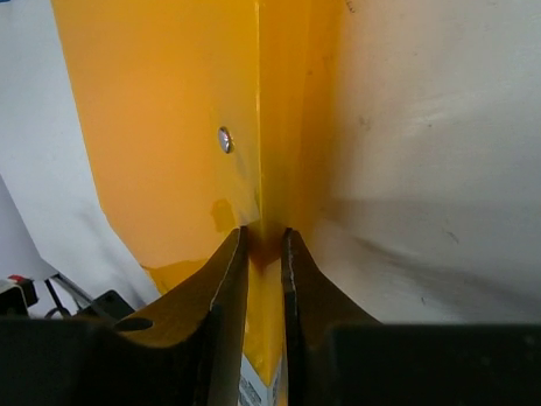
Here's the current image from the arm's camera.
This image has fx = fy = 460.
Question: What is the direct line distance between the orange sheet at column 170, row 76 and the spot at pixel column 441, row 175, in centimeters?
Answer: Around 13.6 cm, point to point.

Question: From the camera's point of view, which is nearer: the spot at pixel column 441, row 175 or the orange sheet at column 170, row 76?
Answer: The spot at pixel column 441, row 175 is closer.

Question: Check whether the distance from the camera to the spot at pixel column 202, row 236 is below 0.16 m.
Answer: no

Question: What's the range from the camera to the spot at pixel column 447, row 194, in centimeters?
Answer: Somewhere near 11.5 cm.

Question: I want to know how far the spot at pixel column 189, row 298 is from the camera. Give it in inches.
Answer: About 3.5 in from the camera.

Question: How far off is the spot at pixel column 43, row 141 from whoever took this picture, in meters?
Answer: Somewhere near 0.465 m.

